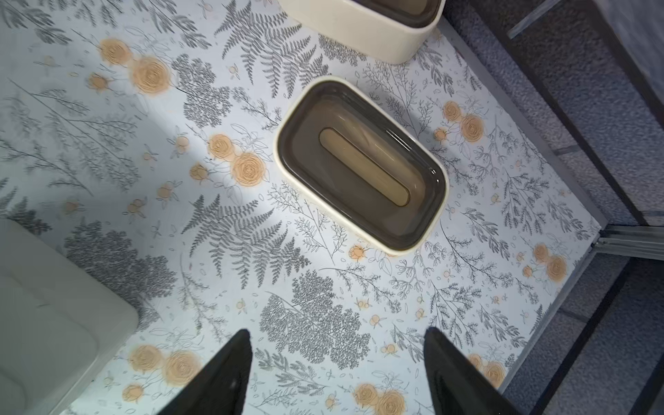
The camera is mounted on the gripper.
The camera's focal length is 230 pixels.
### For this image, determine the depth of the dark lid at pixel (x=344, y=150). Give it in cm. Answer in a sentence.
From where the picture was taken, the dark lid at pixel (x=344, y=150) is about 25.5 cm away.

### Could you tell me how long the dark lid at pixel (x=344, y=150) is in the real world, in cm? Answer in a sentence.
Physically, the dark lid at pixel (x=344, y=150) is about 19.1 cm in length.

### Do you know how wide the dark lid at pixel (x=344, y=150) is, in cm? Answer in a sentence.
A grasp on the dark lid at pixel (x=344, y=150) requires a jaw opening of about 11.1 cm.

